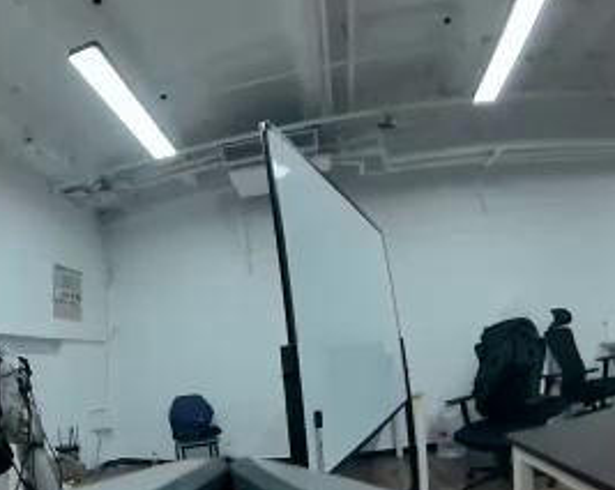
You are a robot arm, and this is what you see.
Q: What's the depth of the whiteboard near (337, 307) in this frame?
(A) 1.7 ft
(B) 13.7 ft
(C) 6.8 ft
(D) 3.3 ft
A: D
Q: Please report the distance between the lens and point (252, 438).
(A) 10.4 ft
(B) 18.1 ft
A: A
Q: Which sits further from the lens, point (58, 123) or point (471, 77)?
(A) point (58, 123)
(B) point (471, 77)
A: B
Q: how far away is point (51, 284) from the camera in this shot
(A) 95.9 ft
(B) 44.1 ft
(C) 9.3 ft
(D) 20.3 ft
A: C
Q: Depth to point (222, 109), please.
(A) 20.8 ft
(B) 10.7 ft
A: B
Q: Now find how far the whiteboard near (337, 307) is from point (58, 123).
(A) 4.0 ft
(B) 16.8 ft
(C) 6.5 ft
(D) 10.4 ft
A: D
Q: Tell me the distance between point (222, 109) and point (365, 86).
(A) 7.6 ft
(B) 4.8 ft
A: B
Q: Between point (252, 438) and point (471, 77), how far is it?
(A) 4.1 ft
(B) 14.6 ft
(C) 9.6 ft
(D) 6.3 ft
A: B
